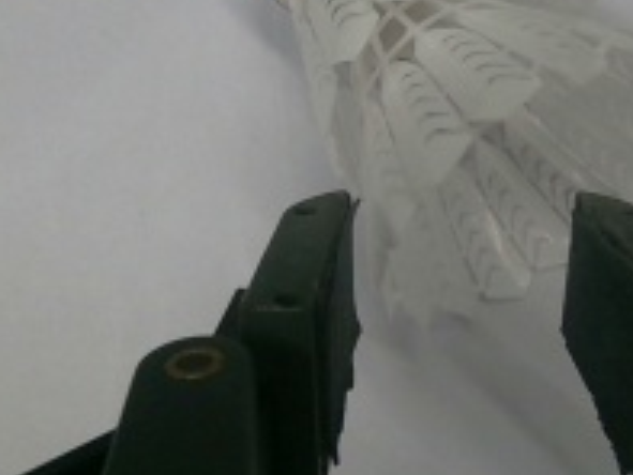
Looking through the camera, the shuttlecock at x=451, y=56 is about 0.10 metres away.
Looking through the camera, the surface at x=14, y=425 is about 0.16 metres away.
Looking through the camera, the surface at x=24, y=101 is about 0.19 metres away.
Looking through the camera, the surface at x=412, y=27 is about 0.11 metres away.
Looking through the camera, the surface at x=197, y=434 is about 0.06 metres away.
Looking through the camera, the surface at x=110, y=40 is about 0.19 metres away.
